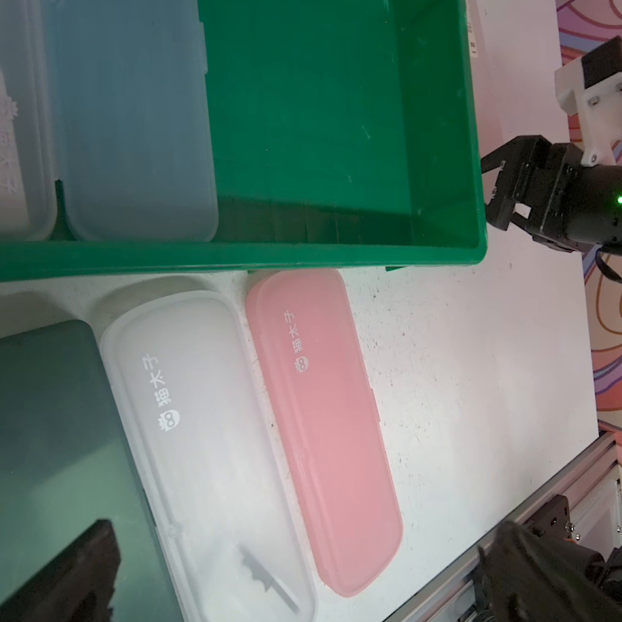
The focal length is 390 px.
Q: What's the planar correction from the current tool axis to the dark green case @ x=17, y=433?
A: left 0.117 m, then down 0.021 m
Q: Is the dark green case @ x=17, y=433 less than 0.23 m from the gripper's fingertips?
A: yes
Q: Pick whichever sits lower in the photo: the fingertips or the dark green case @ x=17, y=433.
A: the fingertips
